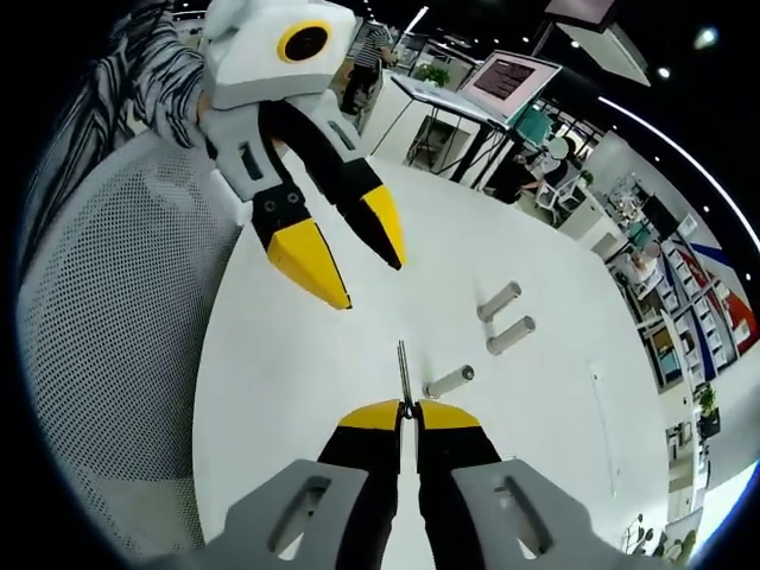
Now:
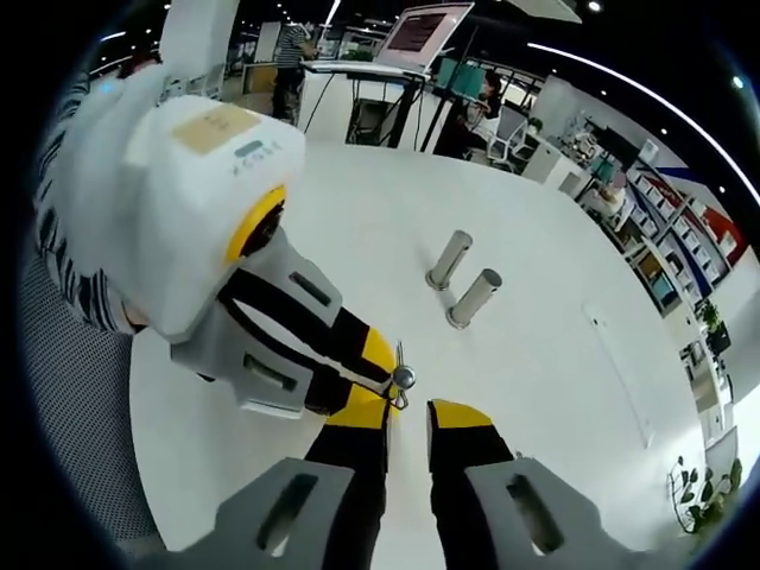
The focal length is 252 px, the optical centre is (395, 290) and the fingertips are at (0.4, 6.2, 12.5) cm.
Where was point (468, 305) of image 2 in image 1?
[505, 339]
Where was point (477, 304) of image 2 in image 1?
[513, 340]
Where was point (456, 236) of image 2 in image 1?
[510, 286]
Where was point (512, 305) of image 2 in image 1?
[535, 347]
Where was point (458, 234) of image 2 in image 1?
[512, 285]
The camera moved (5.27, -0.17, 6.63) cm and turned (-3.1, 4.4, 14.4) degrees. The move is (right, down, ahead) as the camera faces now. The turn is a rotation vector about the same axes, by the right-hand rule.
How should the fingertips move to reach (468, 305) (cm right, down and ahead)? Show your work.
Same point in image 1: (505, 339)
Lens distortion: too large to triangulate
Depth by eye ≈ 21.5 cm
Right of the camera = (x - centre x) × depth / focal length = (468 - 395) × 21.5 / 252 = 6.2 cm
Down from the camera = (y - centre y) × depth / focal length = (305 - 290) × 21.5 / 252 = 1.3 cm
From the fingertips = (right, down, depth) - fingertips = (6.2, 1.3, 21.5) - (0.4, 6.2, 12.5) = (5.8, -4.9, 9.0) cm
Would the fingertips close on that exact spot? no
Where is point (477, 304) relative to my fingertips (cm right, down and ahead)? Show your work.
Same point in image 1: (513, 340)
Lens distortion: too large to triangulate
Depth by eye ≈ 21.0 cm
Right of the camera ≈ 7.1 cm
Down from the camera ≈ 1.2 cm
From the fingertips = (right, down, depth) - fingertips = (7.1, 1.2, 21.0) - (0.4, 6.2, 12.5) = (6.7, -5.0, 8.5) cm
Would the fingertips close on that exact spot? no
